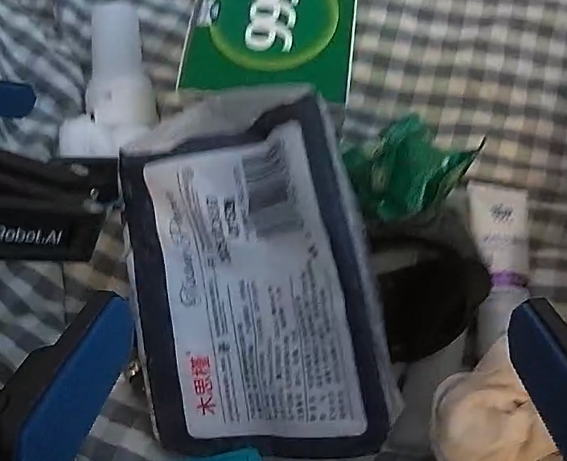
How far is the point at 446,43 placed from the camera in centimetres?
27.5

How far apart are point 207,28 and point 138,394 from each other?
162 millimetres

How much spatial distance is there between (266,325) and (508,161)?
17.5 centimetres

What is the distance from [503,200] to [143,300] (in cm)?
17.2

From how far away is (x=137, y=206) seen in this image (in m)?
0.177

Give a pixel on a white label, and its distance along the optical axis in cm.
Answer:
(267,280), 16.2 cm

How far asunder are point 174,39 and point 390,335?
0.765 feet

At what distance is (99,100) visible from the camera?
0.261 meters

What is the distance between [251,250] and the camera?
0.163 meters

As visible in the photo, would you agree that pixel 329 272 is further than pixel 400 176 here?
No

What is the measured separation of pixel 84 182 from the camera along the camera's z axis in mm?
161

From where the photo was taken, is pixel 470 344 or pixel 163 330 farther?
pixel 470 344

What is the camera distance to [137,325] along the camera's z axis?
0.182 metres

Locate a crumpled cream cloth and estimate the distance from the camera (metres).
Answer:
(508, 409), 0.157 metres

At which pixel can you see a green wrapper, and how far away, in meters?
(404, 167), 0.232 meters

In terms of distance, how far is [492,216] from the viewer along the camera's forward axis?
22.3cm

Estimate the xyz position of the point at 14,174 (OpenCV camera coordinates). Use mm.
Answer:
(-87, -15, 143)

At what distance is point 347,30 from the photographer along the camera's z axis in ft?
0.685

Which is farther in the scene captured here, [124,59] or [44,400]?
[124,59]

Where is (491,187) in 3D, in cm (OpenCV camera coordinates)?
(11.2, -2.1, 25.0)

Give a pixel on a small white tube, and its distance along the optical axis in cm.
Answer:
(500, 240), 21.5 cm
